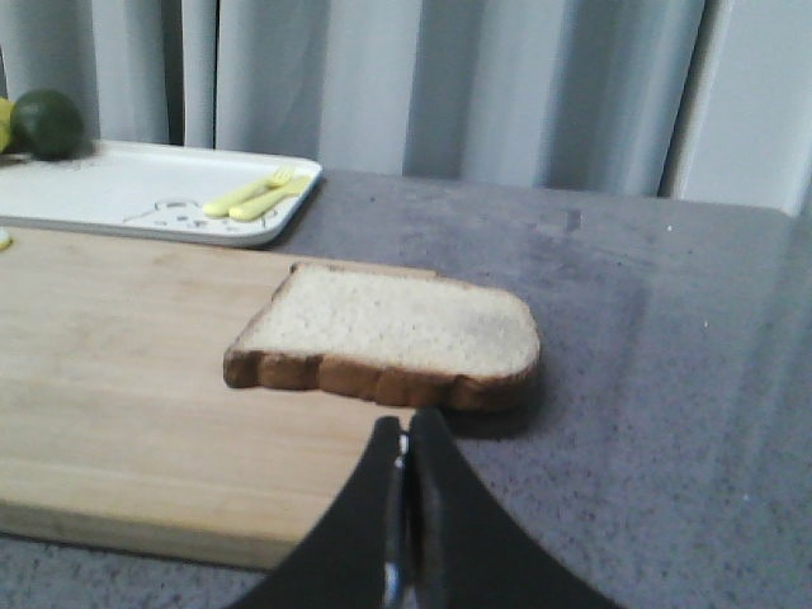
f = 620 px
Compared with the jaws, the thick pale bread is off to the left.
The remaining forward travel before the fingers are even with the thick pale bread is 16.6 cm.
